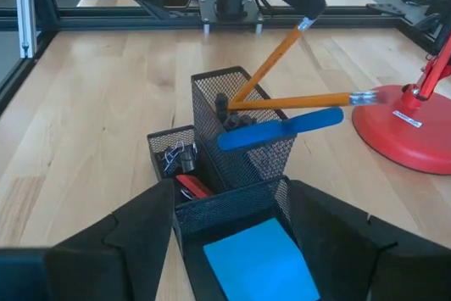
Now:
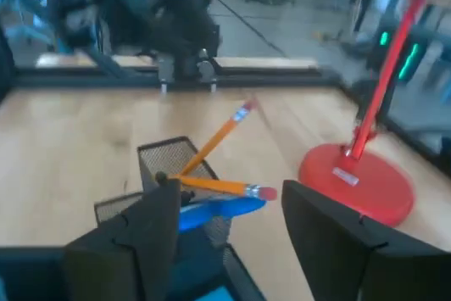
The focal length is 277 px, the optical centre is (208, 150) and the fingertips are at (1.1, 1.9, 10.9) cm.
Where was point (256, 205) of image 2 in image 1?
[334, 120]
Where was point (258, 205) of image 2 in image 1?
[335, 120]
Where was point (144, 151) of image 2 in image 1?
[198, 80]
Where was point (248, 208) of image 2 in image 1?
[324, 122]
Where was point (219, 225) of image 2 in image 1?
[279, 150]
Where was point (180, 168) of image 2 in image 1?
[233, 95]
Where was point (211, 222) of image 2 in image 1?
[270, 148]
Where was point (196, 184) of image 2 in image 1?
[258, 106]
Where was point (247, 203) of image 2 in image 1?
[324, 117]
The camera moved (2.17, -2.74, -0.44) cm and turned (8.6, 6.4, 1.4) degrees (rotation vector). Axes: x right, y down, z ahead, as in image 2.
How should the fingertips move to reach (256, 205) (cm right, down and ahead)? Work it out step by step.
Same point in image 1: (334, 120)
Lens distortion: small
Corrected for the turn = (334, 120) rotated by (-8.6, -6.4, -1.4) degrees = (297, 160)
Parallax in y = 160 - 205 = -45 px
Pixels from centre = 160 - 150 = 10 px
Depth = (focal length * move down - pixels from centre * move ahead) / parallax = (277 * (-2.74) - 10 * (-0.44)) / (-45) = (-758.98 - (-4.4)) / (-45) = -754.58 / (-45) = 16.8 cm
Right of the camera = (x - centre x) * depth / focal length = (256 - 208) * 16.8 / 277 = 2.9 cm
Down from the camera = (y - centre y) * depth / focal length = (205 - 150) * 16.8 / 277 = 3.3 cm
Offset = (right, down, depth) - fingertips = (2.9, 3.3, 16.8) - (1.1, 1.9, 10.9) = (1.8, 1.4, 5.9) cm
Is that point where the fingertips would close? no
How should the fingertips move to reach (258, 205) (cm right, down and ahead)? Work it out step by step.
Same point in image 1: (335, 120)
Lens distortion: small
Corrected for the turn = (335, 120) rotated by (-8.6, -6.4, -1.4) degrees = (298, 160)
Parallax in y = 160 - 205 = -45 px
Pixels from centre = 160 - 150 = 10 px
Depth = (focal length * move down - pixels from centre * move ahead) / parallax = (277 * (-2.74) - 10 * (-0.44)) / (-45) = (-758.98 - (-4.4)) / (-45) = -754.58 / (-45) = 16.8 cm
Right of the camera = (x - centre x) * depth / focal length = (258 - 208) * 16.8 / 277 = 3.0 cm
Down from the camera = (y - centre y) * depth / focal length = (205 - 150) * 16.8 / 277 = 3.3 cm
Offset = (right, down, depth) - fingertips = (3.0, 3.3, 16.8) - (1.1, 1.9, 10.9) = (1.9, 1.4, 5.9) cm
Is that point where the fingertips would close? no
